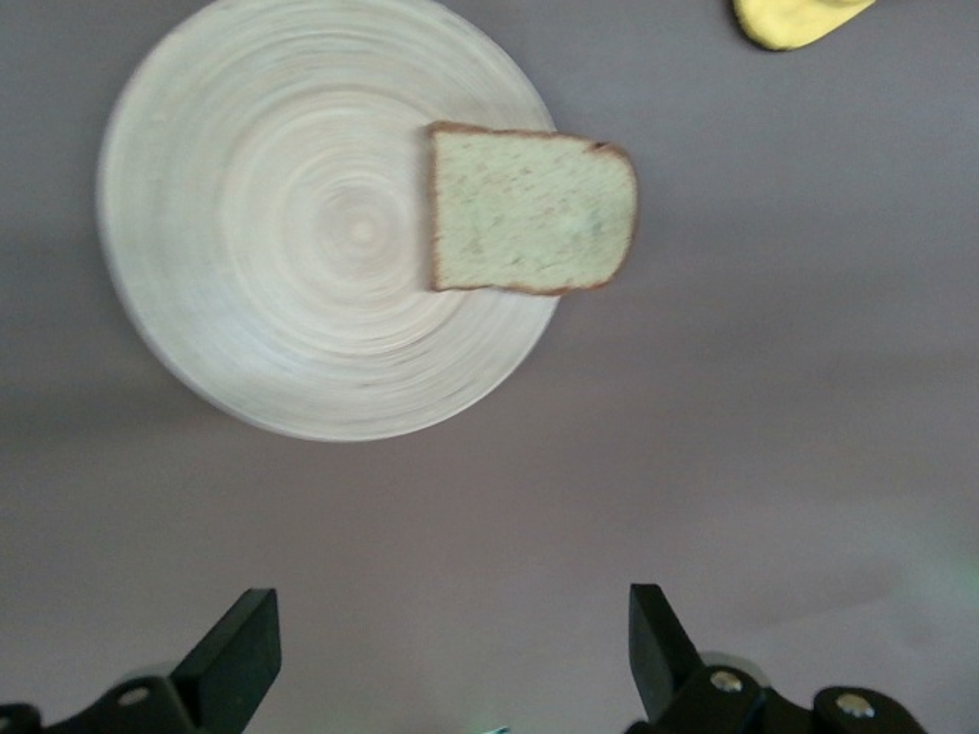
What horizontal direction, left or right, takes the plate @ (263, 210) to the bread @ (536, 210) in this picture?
right
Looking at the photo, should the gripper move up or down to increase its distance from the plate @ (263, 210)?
down
